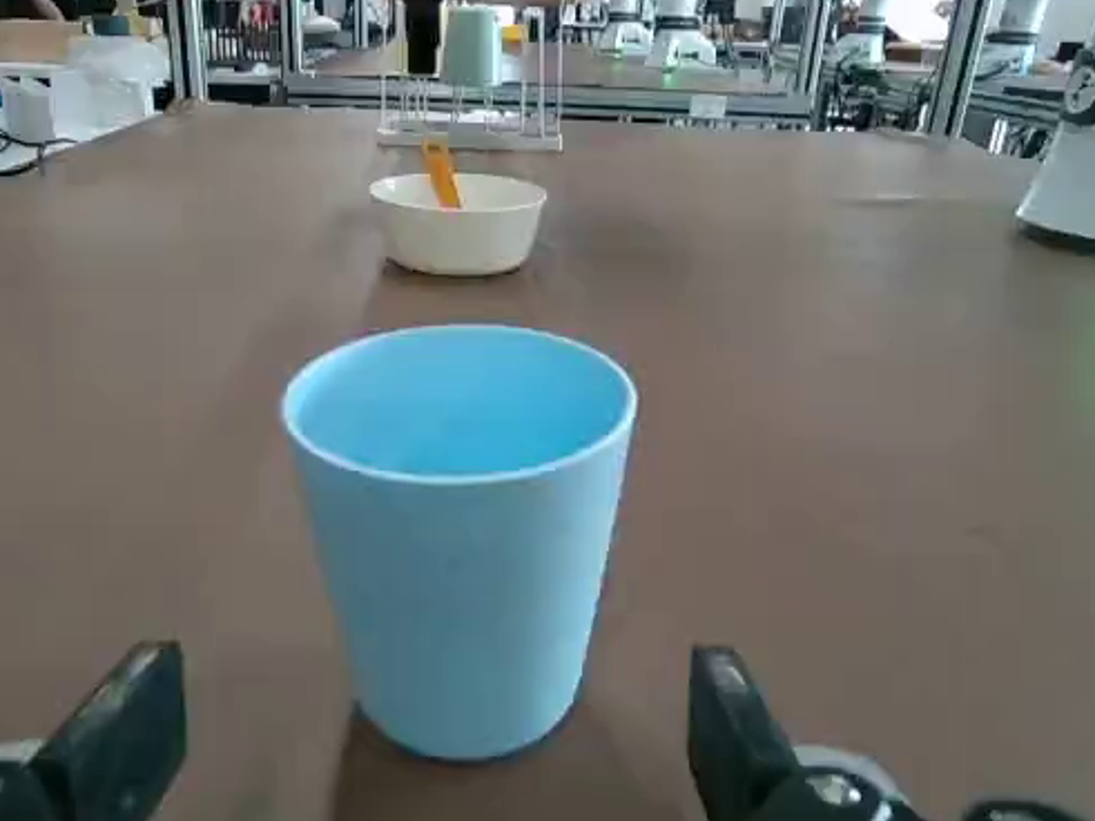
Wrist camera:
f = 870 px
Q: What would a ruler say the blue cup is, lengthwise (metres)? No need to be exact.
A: 0.10 m
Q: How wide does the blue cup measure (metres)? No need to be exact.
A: 0.06 m
